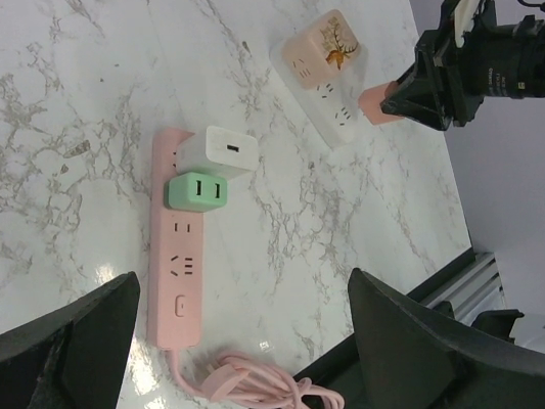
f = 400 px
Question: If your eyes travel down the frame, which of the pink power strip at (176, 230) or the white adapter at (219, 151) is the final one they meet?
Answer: The pink power strip

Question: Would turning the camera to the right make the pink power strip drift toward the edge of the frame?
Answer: Yes

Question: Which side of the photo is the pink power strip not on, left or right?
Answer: Right

